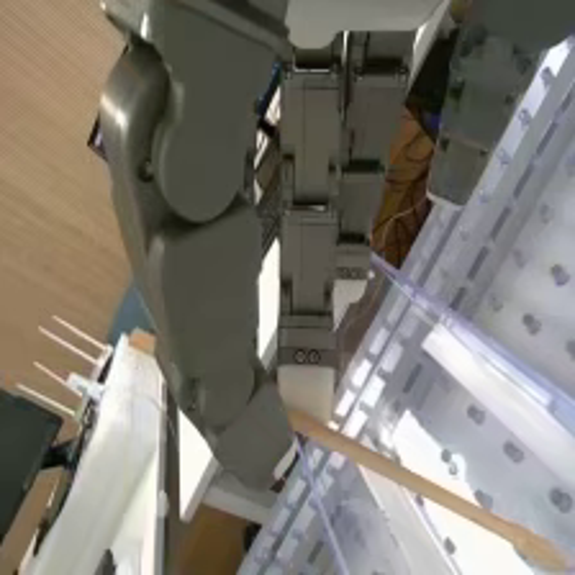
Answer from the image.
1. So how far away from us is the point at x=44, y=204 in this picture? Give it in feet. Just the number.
7.2
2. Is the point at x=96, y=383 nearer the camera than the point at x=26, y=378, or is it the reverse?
point at x=96, y=383
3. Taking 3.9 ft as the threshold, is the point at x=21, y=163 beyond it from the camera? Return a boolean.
True
